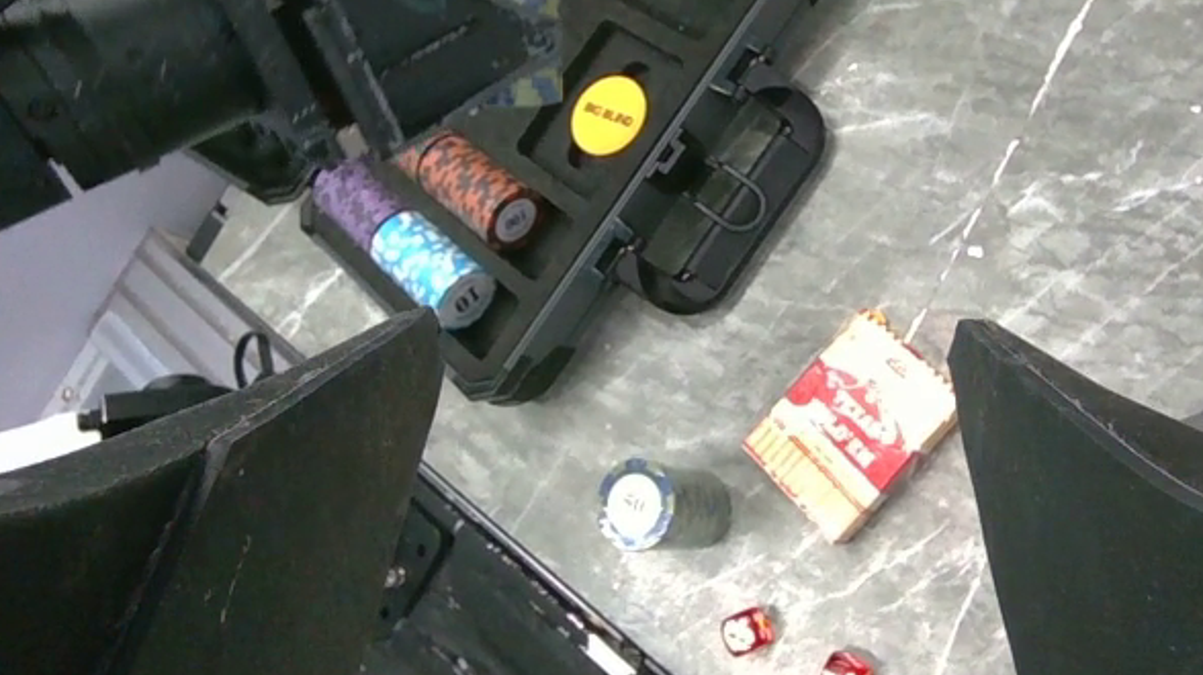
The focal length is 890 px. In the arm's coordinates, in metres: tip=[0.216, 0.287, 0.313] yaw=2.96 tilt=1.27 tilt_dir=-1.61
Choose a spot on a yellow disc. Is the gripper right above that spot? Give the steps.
Yellow disc: at (610, 109)
Going straight down, the gripper lands at: (991, 478)
Error right in the picture ≈ -0.181 m
Error up in the picture ≈ 0.205 m
Picture right, in the arm's axes = (cos(yaw), sin(yaw)) = (cos(2.96), sin(2.96)) = (-0.984, 0.181)
Picture up, in the arm's axes = (-sin(yaw), cos(yaw)) = (-0.181, -0.984)
Move = error right × picture right + error up × picture up = -0.181 × (-0.984, 0.181) + 0.205 × (-0.181, -0.984) = (0.141, -0.234) m
Goal = tip + move = (0.216, 0.287) + (0.141, -0.234) = (0.357, 0.053) m
Length of the move = √(0.141² + (-0.234)²) = 0.273 m
Lined up (within 0.02 m)? 0.273 ≥ 0.02, so no
